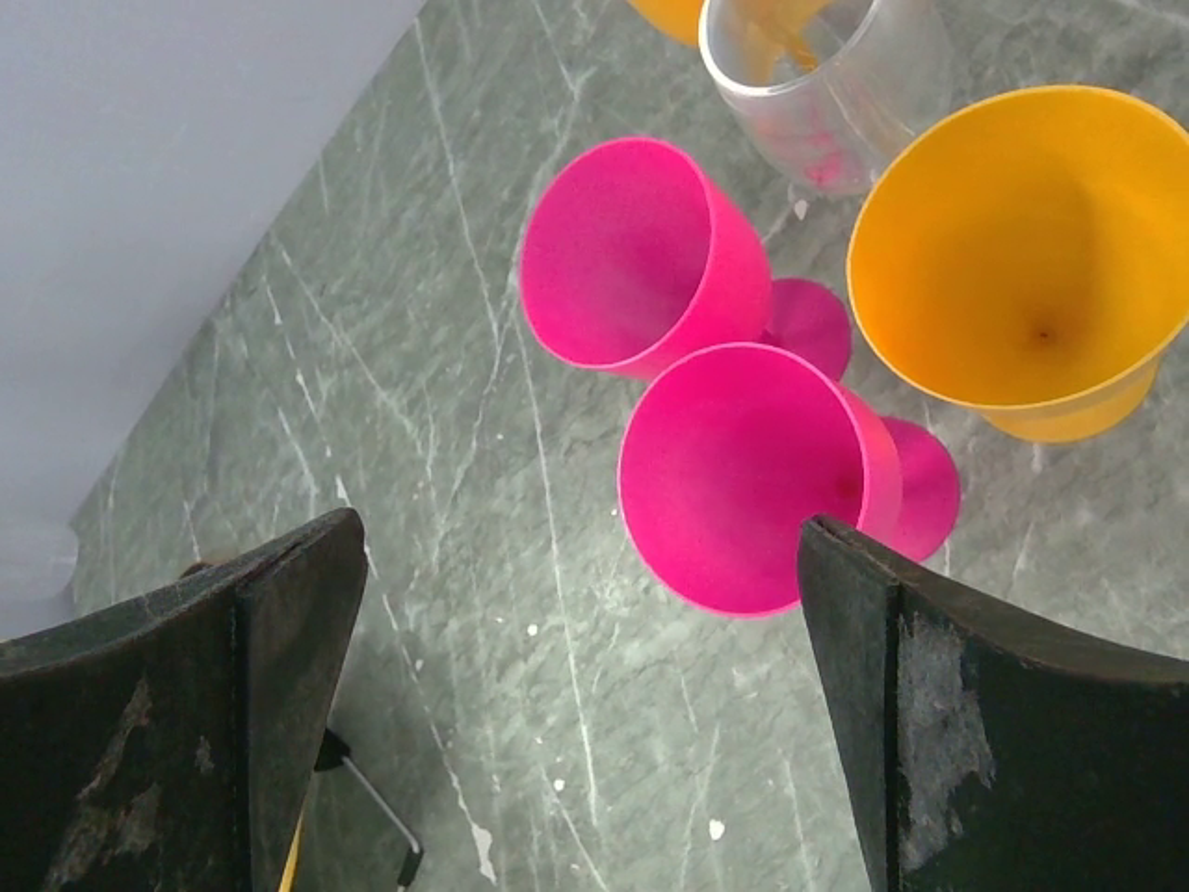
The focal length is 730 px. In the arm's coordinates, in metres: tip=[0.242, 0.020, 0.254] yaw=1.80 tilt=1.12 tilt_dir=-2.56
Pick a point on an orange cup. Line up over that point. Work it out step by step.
Orange cup: at (1017, 264)
Spot straight below the gripper: (900, 529)
Error right in the image: about 0.065 m
Error up in the image: about 0.090 m
Image right, in the arm's axes = (cos(yaw), sin(yaw)) = (cos(1.80), sin(1.80)) = (-0.227, 0.974)
Image up, in the arm's axes = (-sin(yaw), cos(yaw)) = (-0.974, -0.227)
Move = error right * image right + error up * image up = 0.065 * (-0.227, 0.974) + 0.090 * (-0.974, -0.227) = (-0.102, 0.043) m
Target = tip + move = (0.242, 0.020) + (-0.102, 0.043) = (0.140, 0.063) m
Length of the move = sqrt((-0.102)^2 + 0.043^2) = 0.111 m
Lined up before the move (within 0.02 m)? 0.111 >= 0.02, so no
